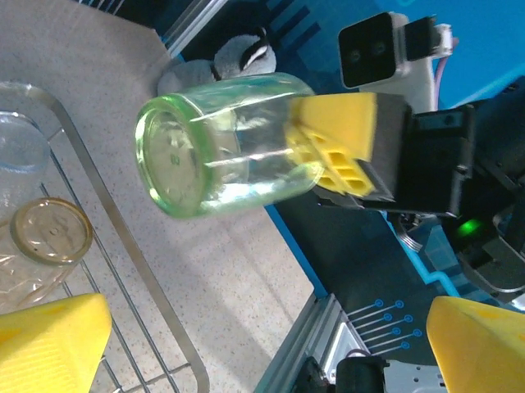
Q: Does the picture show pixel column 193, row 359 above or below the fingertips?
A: below
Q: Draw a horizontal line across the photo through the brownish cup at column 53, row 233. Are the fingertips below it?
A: yes
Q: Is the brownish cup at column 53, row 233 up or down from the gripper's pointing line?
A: down
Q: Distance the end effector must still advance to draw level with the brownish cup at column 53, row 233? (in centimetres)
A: 12.5
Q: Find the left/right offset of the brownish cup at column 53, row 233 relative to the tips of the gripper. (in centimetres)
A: left 15.8
